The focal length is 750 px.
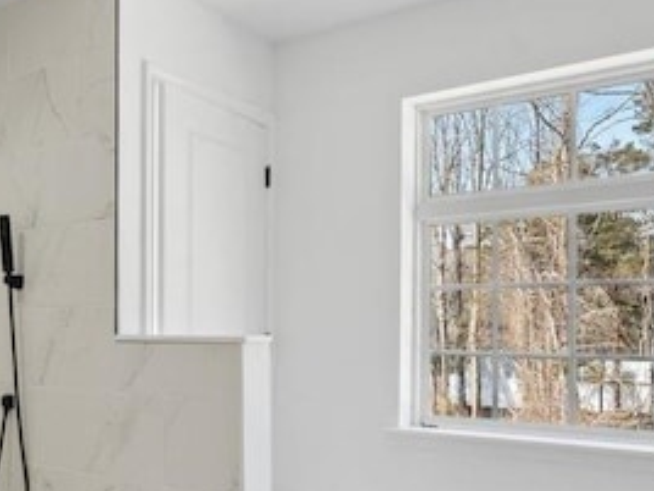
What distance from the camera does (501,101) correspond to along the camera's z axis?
3.27m

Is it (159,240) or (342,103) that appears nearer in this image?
(159,240)

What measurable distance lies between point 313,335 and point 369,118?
99 cm

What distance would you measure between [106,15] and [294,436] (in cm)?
197

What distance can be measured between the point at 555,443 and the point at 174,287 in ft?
5.02

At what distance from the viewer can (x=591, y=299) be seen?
3.03m

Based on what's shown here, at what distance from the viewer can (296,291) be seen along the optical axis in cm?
349

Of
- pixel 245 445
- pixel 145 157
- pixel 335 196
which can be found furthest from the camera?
pixel 335 196

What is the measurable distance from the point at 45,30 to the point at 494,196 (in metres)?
1.91

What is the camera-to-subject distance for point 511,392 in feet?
10.3

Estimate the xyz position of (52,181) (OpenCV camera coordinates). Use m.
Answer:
(-1.07, -0.25, 2.81)

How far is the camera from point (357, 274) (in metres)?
3.37

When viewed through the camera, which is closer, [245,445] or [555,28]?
[245,445]

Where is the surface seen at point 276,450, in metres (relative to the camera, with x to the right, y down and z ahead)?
(-0.24, 0.96, 3.47)

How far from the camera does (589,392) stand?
3.01 m

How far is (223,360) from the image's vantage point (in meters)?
2.41

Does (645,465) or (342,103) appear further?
(342,103)

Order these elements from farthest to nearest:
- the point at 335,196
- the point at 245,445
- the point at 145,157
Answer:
the point at 335,196
the point at 145,157
the point at 245,445

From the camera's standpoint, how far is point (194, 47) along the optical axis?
3115 mm

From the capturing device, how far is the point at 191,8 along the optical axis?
123 inches

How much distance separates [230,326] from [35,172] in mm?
1030

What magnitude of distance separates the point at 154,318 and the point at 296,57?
1.50 meters

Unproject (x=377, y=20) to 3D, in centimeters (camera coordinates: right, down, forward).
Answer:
(19, -96, 343)
